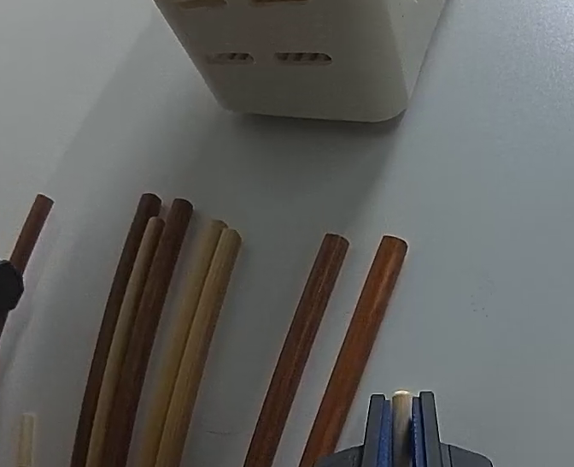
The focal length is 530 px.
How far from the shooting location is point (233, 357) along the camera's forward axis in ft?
0.492

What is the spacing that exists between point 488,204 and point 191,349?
97 millimetres

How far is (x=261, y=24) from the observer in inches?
5.73

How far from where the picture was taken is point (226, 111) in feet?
0.661

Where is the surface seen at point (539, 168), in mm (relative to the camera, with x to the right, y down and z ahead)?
(75, -21, 145)

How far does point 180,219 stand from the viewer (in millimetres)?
178

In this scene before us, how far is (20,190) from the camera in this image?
0.233m

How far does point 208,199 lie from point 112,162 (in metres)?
0.059

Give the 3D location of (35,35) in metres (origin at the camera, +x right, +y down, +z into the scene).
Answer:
(-0.183, -0.140, 0.322)

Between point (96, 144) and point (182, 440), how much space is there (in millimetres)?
139

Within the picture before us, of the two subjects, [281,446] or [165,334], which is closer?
[281,446]

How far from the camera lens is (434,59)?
0.587ft

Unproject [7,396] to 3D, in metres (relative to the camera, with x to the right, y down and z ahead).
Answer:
(-0.113, 0.058, 0.178)

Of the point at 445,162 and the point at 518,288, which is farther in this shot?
the point at 445,162

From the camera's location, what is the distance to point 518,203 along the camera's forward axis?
14.1 cm

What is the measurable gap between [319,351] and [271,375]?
15 millimetres

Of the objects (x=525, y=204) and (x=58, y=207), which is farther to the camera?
(x=58, y=207)

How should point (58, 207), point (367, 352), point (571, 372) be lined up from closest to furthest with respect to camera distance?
1. point (571, 372)
2. point (367, 352)
3. point (58, 207)

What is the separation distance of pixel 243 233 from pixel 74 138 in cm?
11.8

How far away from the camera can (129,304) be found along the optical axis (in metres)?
0.168

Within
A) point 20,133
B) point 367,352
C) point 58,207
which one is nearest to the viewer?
point 367,352

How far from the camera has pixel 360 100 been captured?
0.526ft

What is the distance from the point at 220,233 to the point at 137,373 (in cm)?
5.1
